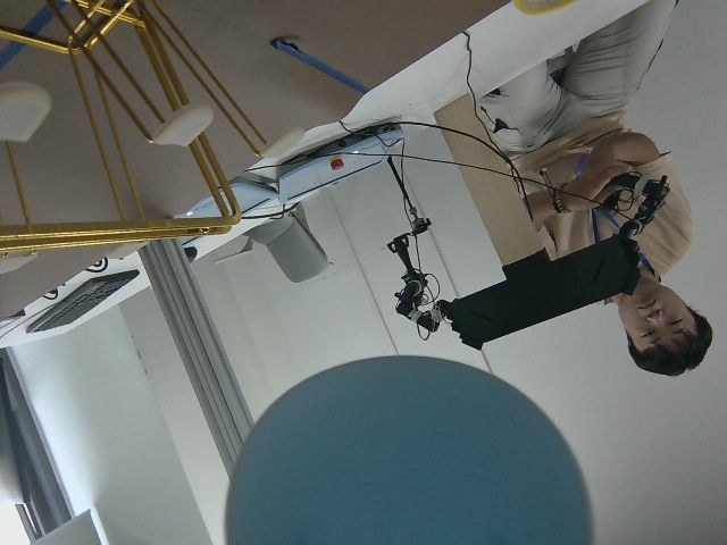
Work out how far the point at (308,17) is from the camera's viewpoint. Answer in cm.
About 45 cm.
Where along the depth axis is the point at (42,311), counting from the camera? Answer in cm.
About 143 cm.
Order the point at (8,48) and the point at (336,127) by distance to the camera: which is closest?
The point at (8,48).
In this picture, how far from the camera is the point at (661,266)? Answer in cm.
About 160 cm.
For this image, determine the depth of the point at (251,204). Answer in cm.
About 121 cm.
